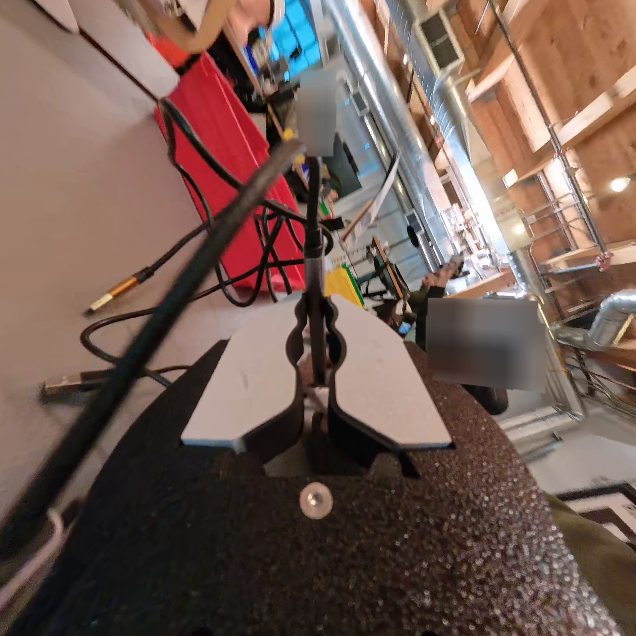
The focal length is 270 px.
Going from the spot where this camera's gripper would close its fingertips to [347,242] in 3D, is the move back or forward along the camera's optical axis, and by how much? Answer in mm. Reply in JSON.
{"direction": "forward", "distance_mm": 1143}

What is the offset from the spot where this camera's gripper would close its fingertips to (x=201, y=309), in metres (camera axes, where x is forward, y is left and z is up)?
(0.131, 0.120, -0.002)

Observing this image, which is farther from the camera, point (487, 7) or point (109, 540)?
point (487, 7)

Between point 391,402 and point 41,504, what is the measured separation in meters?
0.091

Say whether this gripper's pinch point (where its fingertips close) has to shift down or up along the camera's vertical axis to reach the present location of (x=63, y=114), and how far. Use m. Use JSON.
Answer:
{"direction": "up", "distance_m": 0.152}

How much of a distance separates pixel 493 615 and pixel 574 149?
14.027 feet

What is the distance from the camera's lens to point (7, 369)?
0.120 m

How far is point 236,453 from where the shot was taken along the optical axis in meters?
0.061

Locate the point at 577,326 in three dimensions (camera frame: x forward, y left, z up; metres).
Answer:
(3.155, -3.065, -0.104)

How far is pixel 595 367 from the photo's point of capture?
326.2cm

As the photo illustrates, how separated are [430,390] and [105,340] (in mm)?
190

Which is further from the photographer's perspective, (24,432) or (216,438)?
(24,432)

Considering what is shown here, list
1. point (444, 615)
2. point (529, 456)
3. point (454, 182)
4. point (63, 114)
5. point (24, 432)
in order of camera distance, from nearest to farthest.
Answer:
point (444, 615)
point (24, 432)
point (63, 114)
point (529, 456)
point (454, 182)

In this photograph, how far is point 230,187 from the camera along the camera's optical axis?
0.339 meters

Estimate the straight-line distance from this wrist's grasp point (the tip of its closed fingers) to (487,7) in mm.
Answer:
4921

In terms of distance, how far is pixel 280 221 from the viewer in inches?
5.63

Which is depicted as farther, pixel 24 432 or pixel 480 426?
pixel 24 432

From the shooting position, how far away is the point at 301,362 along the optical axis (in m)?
0.270

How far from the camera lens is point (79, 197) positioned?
0.638 ft

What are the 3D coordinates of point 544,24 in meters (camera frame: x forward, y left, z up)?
(2.558, -2.167, 2.812)

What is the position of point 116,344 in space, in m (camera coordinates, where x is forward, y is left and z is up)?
(0.173, 0.131, -0.017)

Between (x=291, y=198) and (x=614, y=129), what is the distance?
360.2 cm

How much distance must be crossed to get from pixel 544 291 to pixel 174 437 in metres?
4.281

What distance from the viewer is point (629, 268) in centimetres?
275.0

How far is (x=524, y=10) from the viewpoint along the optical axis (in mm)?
2430

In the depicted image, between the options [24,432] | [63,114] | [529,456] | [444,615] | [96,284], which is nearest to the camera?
[444,615]

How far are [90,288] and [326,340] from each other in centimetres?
15.9
